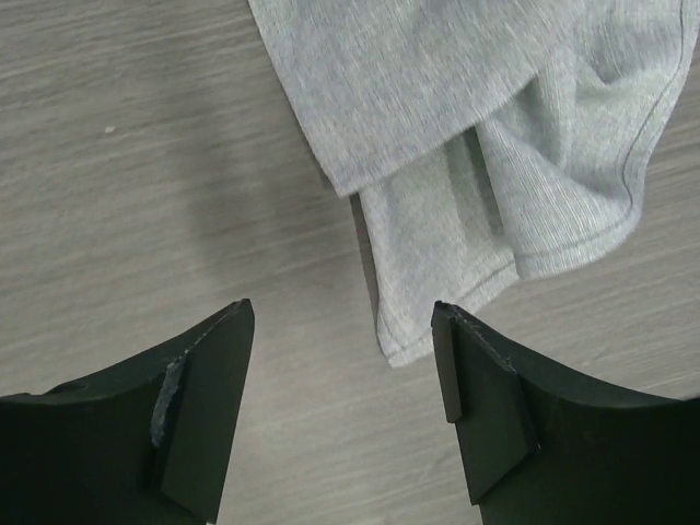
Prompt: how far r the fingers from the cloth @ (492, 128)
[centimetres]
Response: about 10.0 cm

